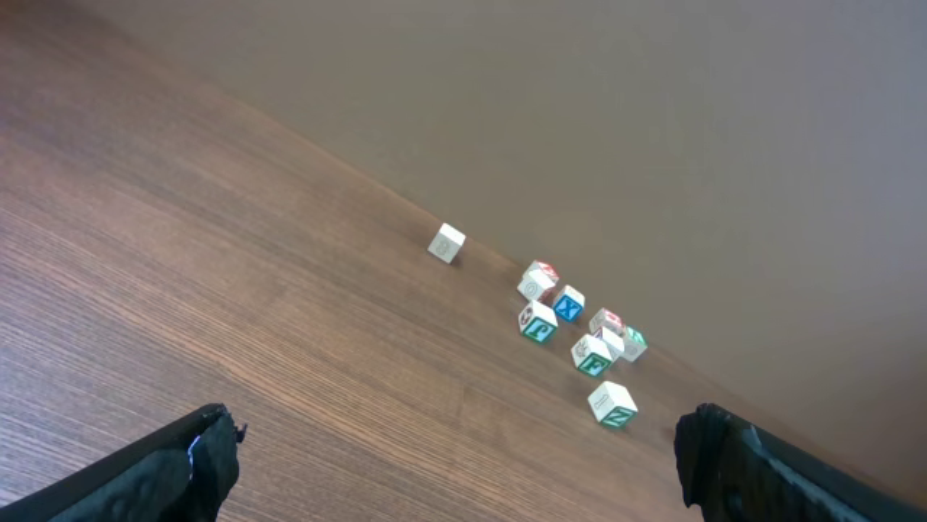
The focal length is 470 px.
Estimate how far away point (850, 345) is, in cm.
67.3
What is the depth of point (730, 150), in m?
0.565
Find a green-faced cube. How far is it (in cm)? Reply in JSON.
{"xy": [613, 405], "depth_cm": 45.1}
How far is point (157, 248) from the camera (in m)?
0.329
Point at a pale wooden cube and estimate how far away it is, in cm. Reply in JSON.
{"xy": [594, 360], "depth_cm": 51.6}
